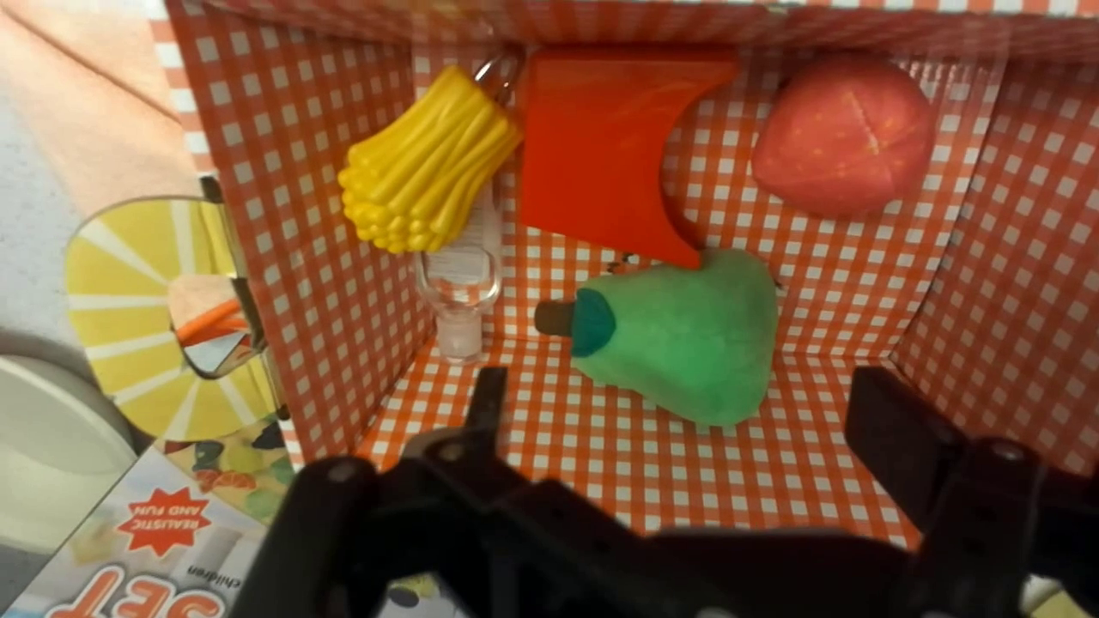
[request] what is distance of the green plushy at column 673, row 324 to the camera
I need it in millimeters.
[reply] 226 millimeters.
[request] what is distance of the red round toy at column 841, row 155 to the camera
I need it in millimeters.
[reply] 190 millimeters.
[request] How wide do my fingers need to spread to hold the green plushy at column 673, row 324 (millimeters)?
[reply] Approximately 78 millimeters.
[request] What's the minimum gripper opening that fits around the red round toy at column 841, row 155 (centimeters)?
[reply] Looks like 4.8 centimeters.
